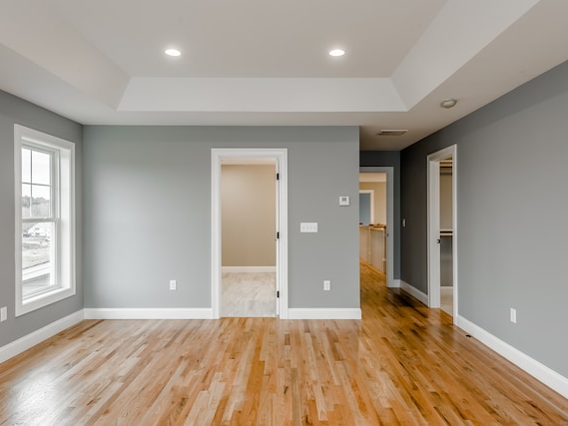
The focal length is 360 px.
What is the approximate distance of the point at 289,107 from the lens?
12.6ft

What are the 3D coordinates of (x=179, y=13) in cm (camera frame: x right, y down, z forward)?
(-74, -142, 255)

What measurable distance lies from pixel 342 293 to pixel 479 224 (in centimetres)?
176

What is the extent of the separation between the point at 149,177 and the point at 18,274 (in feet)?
5.71

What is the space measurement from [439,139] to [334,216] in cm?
179

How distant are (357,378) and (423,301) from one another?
2829 mm

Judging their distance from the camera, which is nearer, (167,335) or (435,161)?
(167,335)

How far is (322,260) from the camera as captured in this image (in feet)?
14.8

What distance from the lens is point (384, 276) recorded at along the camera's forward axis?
293 inches

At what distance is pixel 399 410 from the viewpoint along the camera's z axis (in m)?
2.42

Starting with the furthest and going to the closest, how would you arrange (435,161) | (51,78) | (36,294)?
(435,161), (36,294), (51,78)

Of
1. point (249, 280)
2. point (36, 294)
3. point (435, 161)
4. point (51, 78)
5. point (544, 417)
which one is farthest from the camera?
point (249, 280)

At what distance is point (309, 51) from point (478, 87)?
150 cm

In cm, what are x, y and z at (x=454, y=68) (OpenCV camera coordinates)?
(130, -110, 272)

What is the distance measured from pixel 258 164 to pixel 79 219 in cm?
417

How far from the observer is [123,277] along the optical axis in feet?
15.0

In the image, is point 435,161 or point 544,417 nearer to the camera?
point 544,417

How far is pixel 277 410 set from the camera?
7.97ft

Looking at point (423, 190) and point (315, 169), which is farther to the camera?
point (423, 190)

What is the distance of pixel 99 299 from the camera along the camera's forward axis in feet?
15.0

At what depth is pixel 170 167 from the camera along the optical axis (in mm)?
4537

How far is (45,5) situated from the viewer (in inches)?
95.6

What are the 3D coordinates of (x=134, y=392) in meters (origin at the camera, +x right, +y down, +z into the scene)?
(-1.12, 1.34, 2.69)
